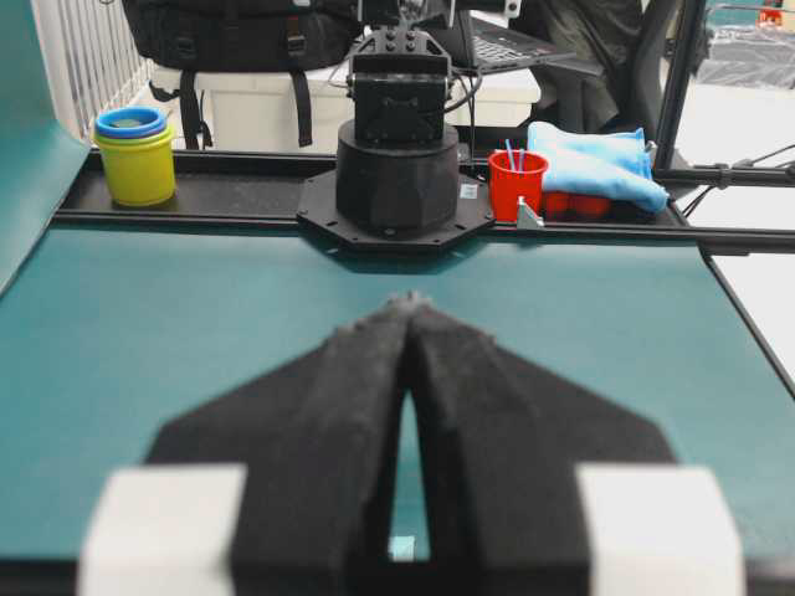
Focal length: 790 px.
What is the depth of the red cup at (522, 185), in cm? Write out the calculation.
Real span ≈ 6.4 cm
Opposite edges: (488, 185), (542, 185)
Span in pixels = 542 − 488 = 54 px
Distance from the camera = focal length × real span ÷ span in pixels = 790 × 6.4 ÷ 54 = 93.6 cm
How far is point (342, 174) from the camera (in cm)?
86.9
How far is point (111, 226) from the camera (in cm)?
89.7
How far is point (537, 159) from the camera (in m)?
1.004
